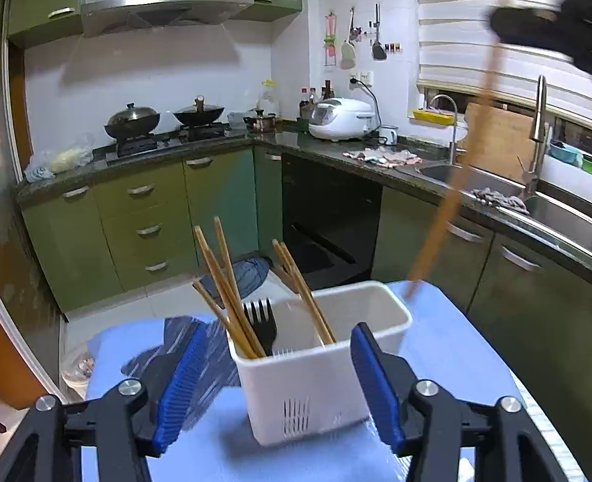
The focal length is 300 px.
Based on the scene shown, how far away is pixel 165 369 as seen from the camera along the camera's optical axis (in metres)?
0.083

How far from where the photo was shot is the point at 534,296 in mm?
573

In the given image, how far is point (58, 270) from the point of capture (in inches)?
46.71

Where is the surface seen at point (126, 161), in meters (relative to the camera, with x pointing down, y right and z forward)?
(-0.387, -0.793, 1.231)

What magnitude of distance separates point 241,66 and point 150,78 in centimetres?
65.0

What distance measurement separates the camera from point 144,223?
1396mm

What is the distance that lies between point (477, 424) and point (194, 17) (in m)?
2.042

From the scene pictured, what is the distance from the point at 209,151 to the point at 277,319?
137.3cm

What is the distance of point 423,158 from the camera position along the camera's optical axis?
3.687 ft

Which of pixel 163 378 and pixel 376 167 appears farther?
pixel 376 167

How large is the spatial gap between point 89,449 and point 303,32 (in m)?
2.141

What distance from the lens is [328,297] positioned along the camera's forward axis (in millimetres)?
260

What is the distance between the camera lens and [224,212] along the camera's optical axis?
1654 mm

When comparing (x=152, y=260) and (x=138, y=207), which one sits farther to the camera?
(x=152, y=260)

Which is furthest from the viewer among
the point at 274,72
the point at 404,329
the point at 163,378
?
the point at 274,72

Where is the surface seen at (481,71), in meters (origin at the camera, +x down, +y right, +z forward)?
(-0.772, 0.849, 1.016)

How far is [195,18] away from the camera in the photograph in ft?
4.660

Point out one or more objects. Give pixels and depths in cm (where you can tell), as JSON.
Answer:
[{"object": "rice cooker", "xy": [342, 117], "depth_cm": 133.3}, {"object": "steel sink", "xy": [564, 222]}, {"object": "dark cloth", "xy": [217, 360], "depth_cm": 37.6}, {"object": "black fork", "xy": [262, 321], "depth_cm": 25.0}, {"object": "white utensil holder", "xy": [320, 364], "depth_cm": 20.7}]
